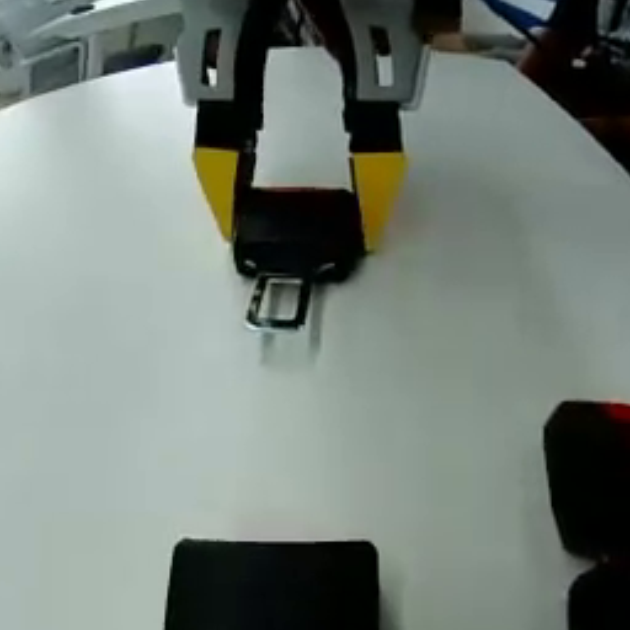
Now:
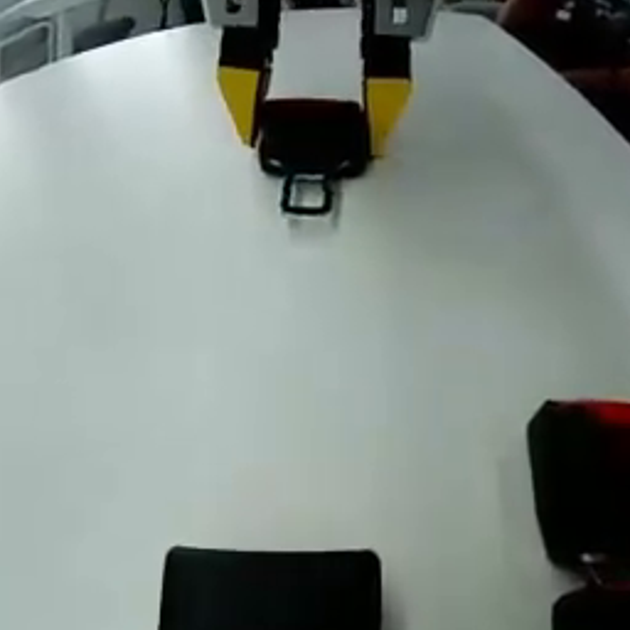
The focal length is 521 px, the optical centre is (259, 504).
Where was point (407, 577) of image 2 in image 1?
[426, 567]
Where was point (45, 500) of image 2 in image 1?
[68, 489]
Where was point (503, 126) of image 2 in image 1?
[510, 162]
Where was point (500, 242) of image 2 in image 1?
[508, 267]
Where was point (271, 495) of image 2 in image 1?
[296, 489]
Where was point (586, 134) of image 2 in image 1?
[588, 171]
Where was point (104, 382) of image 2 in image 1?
[131, 380]
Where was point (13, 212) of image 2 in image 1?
[39, 221]
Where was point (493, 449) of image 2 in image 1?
[505, 452]
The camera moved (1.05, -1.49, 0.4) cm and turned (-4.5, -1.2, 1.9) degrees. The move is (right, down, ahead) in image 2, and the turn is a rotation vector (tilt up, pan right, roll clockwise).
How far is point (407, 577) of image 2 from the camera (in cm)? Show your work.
Same point in image 1: (426, 567)
Lens distortion: too large to triangulate
Estimated depth ~ 14.1 cm
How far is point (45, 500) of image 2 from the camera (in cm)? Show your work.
Same point in image 1: (68, 489)
Lens distortion: too large to triangulate
Estimated depth ~ 16.6 cm
